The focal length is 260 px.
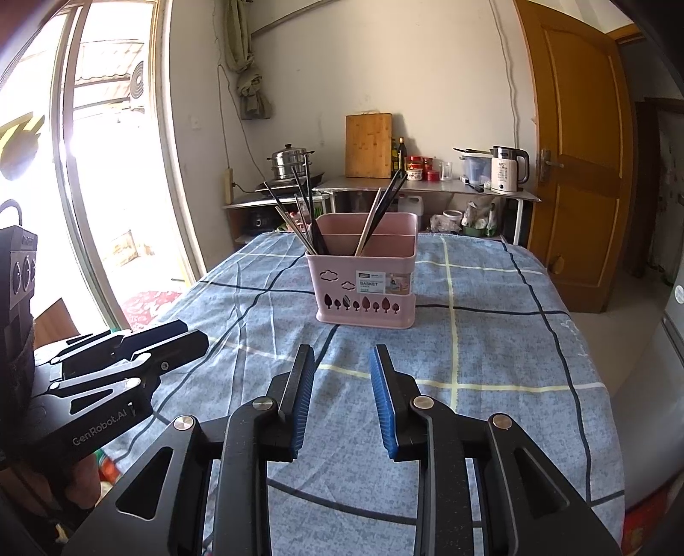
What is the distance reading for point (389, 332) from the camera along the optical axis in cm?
36.0

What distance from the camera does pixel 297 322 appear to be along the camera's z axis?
0.39 m

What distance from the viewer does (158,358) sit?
4.73 inches

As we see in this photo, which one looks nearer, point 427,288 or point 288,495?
point 288,495

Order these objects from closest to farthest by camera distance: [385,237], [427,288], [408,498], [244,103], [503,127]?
[408,498]
[385,237]
[427,288]
[503,127]
[244,103]

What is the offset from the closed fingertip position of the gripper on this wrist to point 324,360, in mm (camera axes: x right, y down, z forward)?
(-21, 56, 198)

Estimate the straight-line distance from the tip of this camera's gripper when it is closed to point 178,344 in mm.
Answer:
100

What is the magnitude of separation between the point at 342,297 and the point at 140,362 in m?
0.29

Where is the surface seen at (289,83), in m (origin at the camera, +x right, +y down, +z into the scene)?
(-0.362, -1.466, 1.445)

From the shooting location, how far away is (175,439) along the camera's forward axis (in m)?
0.06

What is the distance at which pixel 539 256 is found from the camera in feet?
3.97

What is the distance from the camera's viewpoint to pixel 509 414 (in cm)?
21.3

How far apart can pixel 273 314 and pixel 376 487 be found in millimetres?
300

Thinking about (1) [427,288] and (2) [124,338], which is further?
(1) [427,288]

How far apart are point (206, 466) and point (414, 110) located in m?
1.82

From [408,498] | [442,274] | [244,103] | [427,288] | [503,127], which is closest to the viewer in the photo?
[408,498]

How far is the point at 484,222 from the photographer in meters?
1.42

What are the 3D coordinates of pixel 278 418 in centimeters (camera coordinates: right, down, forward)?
(-2.0, 4.3, 7.7)

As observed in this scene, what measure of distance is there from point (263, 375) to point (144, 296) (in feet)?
8.12

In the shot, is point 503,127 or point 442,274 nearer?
point 442,274

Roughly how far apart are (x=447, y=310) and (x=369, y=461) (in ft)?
0.85

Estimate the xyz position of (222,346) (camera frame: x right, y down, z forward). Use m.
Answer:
(-0.178, 0.089, 0.363)

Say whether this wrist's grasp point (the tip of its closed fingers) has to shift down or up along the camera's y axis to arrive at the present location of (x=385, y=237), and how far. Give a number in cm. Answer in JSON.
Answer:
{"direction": "up", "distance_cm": 10.6}

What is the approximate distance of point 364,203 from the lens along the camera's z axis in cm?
163.4

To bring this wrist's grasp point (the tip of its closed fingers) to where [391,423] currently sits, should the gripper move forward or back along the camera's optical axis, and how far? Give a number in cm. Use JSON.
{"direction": "back", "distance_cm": 5.4}

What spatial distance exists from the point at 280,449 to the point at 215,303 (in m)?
0.46

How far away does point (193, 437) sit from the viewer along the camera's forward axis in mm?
61
